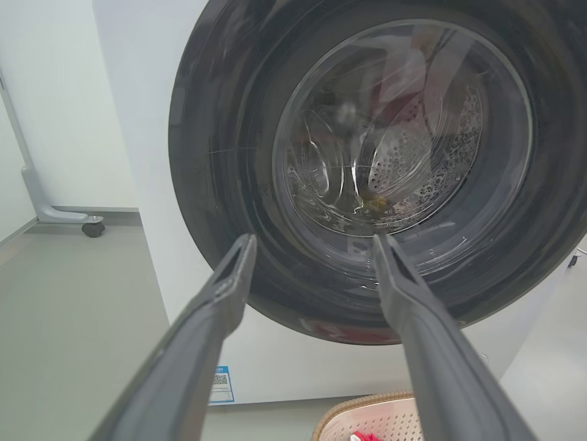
Question: Tell me the distance from the camera to point (355, 116).
Answer: The depth of point (355, 116) is 13.7in.

Question: What's the depth to point (386, 362)?
Answer: The z-distance from the camera to point (386, 362) is 21.2in.

Question: Tell me: point (579, 378) or point (273, 99), which is nearer the camera?
Answer: Of point (579, 378) and point (273, 99), nearest the camera position is point (273, 99).

Question: What's the spatial distance between point (279, 117) and point (294, 383)?
Answer: A string stretched from point (279, 117) to point (294, 383) would measure 18.6in.

